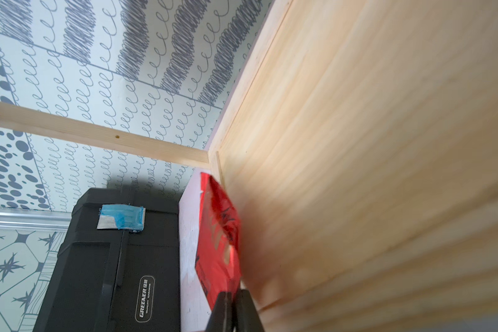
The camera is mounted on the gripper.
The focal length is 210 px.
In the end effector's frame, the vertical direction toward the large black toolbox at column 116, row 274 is down.
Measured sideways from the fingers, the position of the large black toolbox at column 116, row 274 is 172 millimeters to the left.
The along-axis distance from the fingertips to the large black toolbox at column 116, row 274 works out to 155 millimeters.
